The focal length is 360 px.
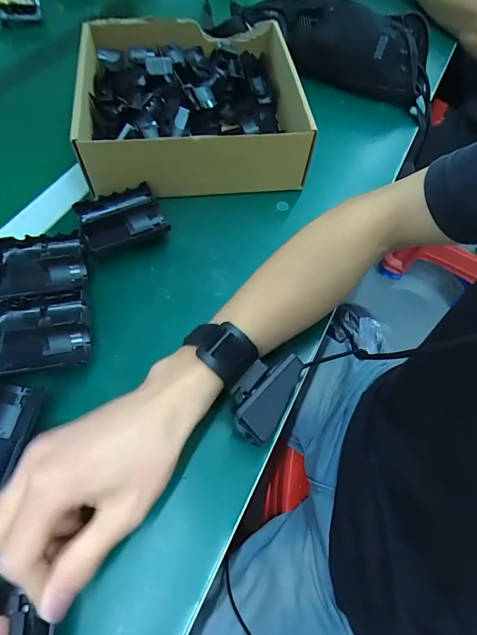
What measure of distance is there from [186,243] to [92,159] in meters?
0.119

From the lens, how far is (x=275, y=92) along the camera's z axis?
45.9 cm

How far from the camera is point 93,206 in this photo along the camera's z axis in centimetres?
36.3

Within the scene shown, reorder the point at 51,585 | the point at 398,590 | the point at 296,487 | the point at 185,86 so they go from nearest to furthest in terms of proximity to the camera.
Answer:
the point at 51,585 → the point at 398,590 → the point at 185,86 → the point at 296,487

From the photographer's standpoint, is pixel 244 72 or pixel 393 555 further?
pixel 244 72

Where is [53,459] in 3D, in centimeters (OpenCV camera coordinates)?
(-10.2, 7.8, 19.9)

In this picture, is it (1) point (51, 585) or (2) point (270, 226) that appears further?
(2) point (270, 226)

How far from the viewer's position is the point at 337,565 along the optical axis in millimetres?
396

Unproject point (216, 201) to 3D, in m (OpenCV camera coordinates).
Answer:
(-0.024, -0.128, 0.398)

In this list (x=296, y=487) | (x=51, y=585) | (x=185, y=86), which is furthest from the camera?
(x=296, y=487)

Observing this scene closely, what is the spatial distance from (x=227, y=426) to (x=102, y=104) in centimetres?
36.6

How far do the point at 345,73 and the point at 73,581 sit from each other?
621mm

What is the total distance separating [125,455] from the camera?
21.2cm

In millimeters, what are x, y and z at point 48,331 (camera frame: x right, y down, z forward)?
(-153, 11, 289)

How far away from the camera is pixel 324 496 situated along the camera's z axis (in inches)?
17.36

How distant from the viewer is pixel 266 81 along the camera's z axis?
46.0 centimetres

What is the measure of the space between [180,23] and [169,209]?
0.807 feet

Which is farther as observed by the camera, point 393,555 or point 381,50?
point 381,50

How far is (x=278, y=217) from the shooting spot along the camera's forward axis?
1.300ft

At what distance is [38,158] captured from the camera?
0.836 metres

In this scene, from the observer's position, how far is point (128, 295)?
33.4 cm

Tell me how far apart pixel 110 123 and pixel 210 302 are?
22.8 cm

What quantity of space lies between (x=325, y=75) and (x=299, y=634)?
68.6 cm
